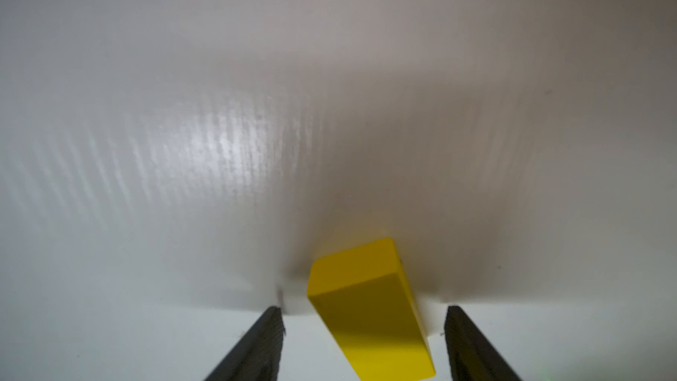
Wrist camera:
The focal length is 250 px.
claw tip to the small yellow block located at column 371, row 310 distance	1.7 centimeters
